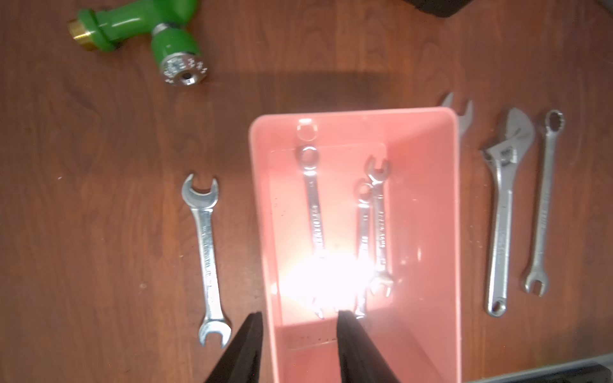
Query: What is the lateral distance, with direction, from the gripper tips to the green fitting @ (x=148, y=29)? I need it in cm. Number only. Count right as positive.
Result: -13.2
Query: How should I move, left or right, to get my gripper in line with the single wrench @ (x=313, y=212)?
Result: right
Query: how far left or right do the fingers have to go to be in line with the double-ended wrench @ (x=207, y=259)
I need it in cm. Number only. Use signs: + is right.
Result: -10.0
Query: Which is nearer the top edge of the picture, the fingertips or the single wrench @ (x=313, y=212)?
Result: the single wrench @ (x=313, y=212)
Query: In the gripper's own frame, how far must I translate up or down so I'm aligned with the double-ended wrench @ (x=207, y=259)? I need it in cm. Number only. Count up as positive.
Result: -7.0
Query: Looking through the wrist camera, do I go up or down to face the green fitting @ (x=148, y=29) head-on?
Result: up
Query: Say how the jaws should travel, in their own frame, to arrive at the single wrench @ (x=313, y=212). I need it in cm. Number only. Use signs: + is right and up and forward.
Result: 1.1, -3.6, 14.0
